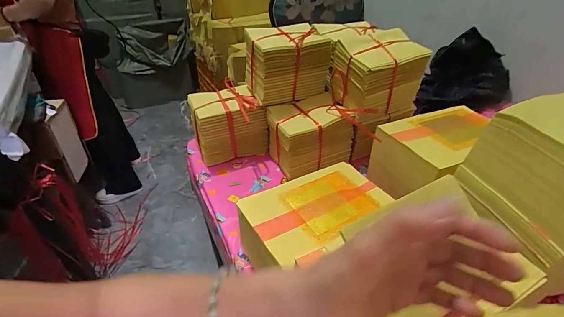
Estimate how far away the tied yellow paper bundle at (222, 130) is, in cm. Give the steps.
Endpoints: (194, 131), (266, 115)
Physical size ≈ 18.2 cm
Size in pixels = sqrt((266 - 194)^2 + (131 - 115)^2) = 74 px
Focal length ≈ 310 px
Depth = focal length * physical size / size in pixels = 310 * 18.2 / 74 = 76.2 cm
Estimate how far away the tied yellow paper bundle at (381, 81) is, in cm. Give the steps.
Endpoints: (332, 56), (431, 56)
Physical size ≈ 22.2 cm
Size in pixels = 431 - 332 = 99 px
Depth = focal length * physical size / size in pixels = 310 * 22.2 / 99 = 69.5 cm
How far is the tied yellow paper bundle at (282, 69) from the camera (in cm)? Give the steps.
Endpoints: (246, 64), (330, 64)
Physical size ≈ 19.9 cm
Size in pixels = 330 - 246 = 84 px
Depth = focal length * physical size / size in pixels = 310 * 19.9 / 84 = 73.4 cm
